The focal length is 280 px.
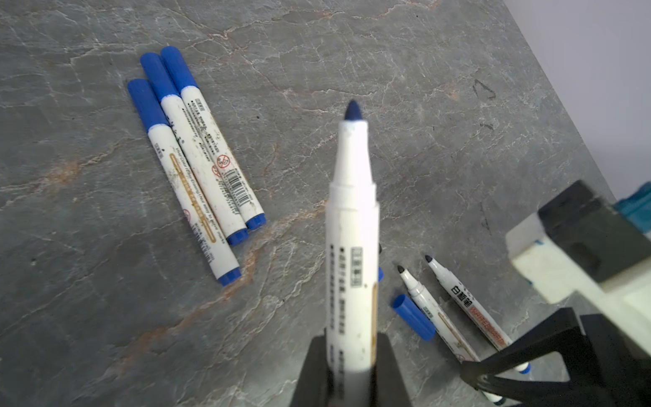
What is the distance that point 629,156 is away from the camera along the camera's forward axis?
1.417 ft

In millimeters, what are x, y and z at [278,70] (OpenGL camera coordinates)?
(-41, 111, -252)

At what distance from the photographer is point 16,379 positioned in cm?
13.7

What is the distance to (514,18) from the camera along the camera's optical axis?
56.3 centimetres

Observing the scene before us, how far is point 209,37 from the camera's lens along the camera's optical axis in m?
0.236

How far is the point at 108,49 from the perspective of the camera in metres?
0.201

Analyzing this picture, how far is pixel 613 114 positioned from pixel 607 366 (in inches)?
20.42

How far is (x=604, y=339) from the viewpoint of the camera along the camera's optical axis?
145 mm

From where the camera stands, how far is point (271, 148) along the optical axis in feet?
0.734

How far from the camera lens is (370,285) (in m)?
0.065

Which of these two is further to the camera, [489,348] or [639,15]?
[639,15]

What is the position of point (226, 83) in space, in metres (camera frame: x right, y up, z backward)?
(-0.078, 0.090, -0.228)

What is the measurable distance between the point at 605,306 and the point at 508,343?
0.143 metres

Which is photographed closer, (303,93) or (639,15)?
(303,93)

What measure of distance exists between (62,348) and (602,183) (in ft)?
2.166

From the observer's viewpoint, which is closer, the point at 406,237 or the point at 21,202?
the point at 21,202

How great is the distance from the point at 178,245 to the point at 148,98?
0.299 feet

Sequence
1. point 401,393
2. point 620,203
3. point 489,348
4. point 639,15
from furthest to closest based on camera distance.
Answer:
point 639,15, point 489,348, point 620,203, point 401,393

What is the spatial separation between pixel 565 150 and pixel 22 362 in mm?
608

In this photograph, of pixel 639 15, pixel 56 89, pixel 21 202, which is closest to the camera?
pixel 21 202

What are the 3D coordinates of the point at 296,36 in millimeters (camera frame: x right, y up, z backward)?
(-27, 154, -275)

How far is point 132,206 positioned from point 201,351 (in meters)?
0.088

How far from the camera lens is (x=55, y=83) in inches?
7.16
